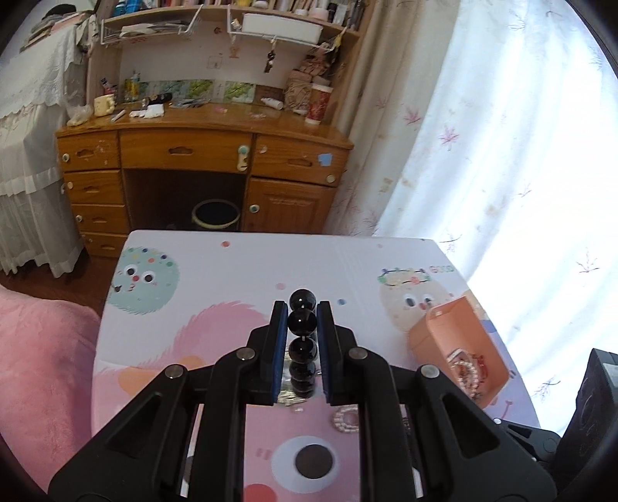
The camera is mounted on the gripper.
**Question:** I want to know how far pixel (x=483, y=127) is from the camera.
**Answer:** About 401 millimeters

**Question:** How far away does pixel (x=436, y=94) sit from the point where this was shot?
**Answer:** About 413 millimeters

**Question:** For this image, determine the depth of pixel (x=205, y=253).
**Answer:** About 347 millimeters

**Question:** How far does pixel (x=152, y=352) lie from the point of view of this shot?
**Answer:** About 210 millimeters

